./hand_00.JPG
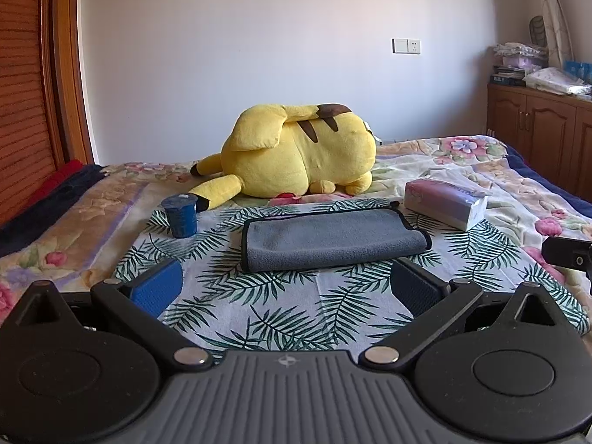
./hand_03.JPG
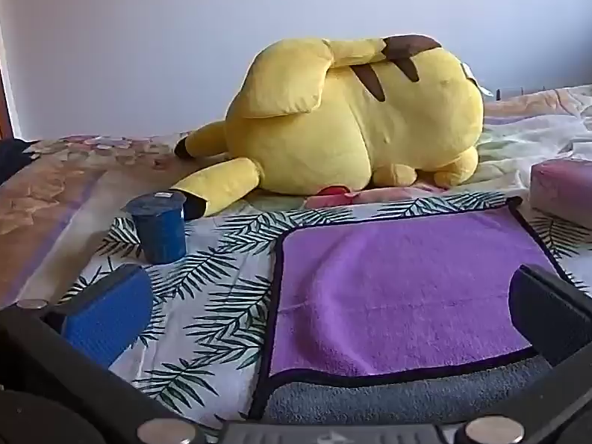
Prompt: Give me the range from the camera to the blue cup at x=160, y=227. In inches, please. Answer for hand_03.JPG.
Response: It's about 22.2 inches away.

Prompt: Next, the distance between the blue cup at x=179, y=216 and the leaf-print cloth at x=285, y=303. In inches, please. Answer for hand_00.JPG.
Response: Looks like 10.1 inches.

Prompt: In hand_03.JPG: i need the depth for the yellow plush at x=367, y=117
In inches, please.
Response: The yellow plush at x=367, y=117 sits about 30.8 inches away.

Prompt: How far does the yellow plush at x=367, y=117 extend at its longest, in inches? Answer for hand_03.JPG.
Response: 14.7 inches or so.

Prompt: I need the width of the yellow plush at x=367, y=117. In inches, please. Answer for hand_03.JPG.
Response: Approximately 8.2 inches.

